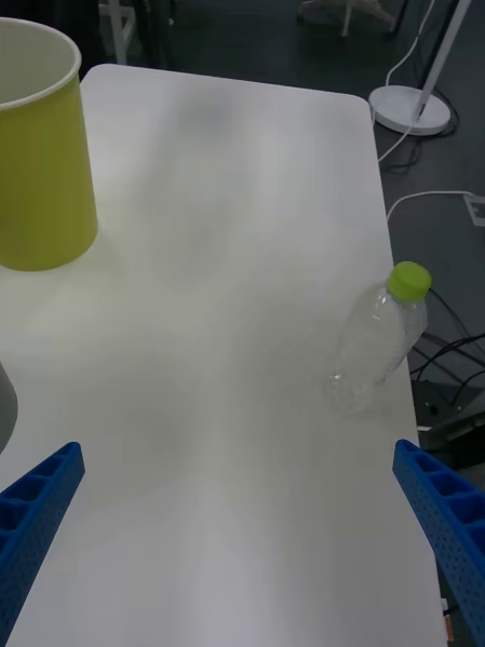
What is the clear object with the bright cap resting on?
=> The white table
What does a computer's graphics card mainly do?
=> It processes and renders images for display on a screen.
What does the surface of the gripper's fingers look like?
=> The blue fingers have a ribbed structure with hollow gaps and small dots on the right one.
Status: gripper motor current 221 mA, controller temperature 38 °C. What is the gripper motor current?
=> 221 mA
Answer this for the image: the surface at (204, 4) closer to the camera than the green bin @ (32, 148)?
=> nope
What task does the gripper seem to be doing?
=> It seems to be reaching over a table, perhaps to pick up something and put it in a bin.
